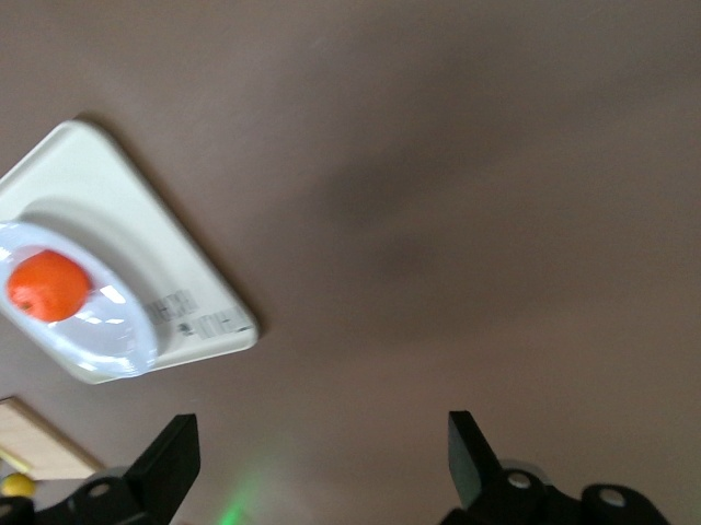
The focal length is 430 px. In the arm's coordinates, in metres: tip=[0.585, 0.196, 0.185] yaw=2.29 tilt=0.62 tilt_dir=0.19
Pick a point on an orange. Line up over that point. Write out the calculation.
Orange: at (47, 284)
Going straight down, the gripper lands at: (422, 201)
Error right in the image ≈ -0.363 m
Error up in the image ≈ -0.126 m
Image right, in the arm's axes = (cos(yaw), sin(yaw)) = (cos(2.29), sin(2.29)) = (-0.659, 0.752)
Image up, in the arm's axes = (-sin(yaw), cos(yaw)) = (-0.752, -0.659)
Move = error right × image right + error up × image up = -0.363 × (-0.659, 0.752) + (-0.126) × (-0.752, -0.659) = (0.334, -0.190) m
Goal = tip + move = (0.585, 0.196) + (0.334, -0.190) = (0.919, 0.006) m
Distance to move = √(0.334² + (-0.190)²) = 0.384 m
Lined up before the move (within 0.02 m)? 0.384 ≥ 0.02, so no
